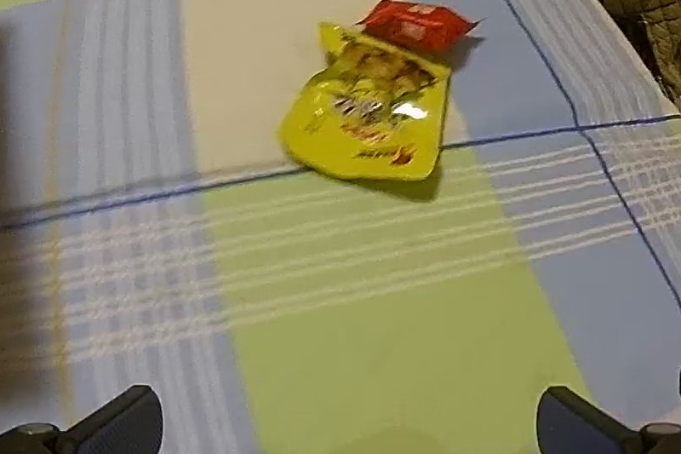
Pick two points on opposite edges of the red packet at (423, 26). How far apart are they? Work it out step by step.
Actual size ≈ 5.6 cm
Edge pixels: (372, 9), (461, 40)
Size in the image = √((461 - 372)² + (40 - 9)²) = 94 px
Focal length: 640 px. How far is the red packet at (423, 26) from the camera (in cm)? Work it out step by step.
Depth = focal length · actual size / size in the image = 640 · 5.6 / 94 = 38.1 cm
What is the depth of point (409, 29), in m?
0.353
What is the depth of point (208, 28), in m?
0.362
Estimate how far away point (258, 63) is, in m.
0.351
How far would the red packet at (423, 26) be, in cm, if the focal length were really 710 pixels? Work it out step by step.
Depth = focal length · actual size / size in the image = 710 · 5.6 / 94 = 42.3 cm
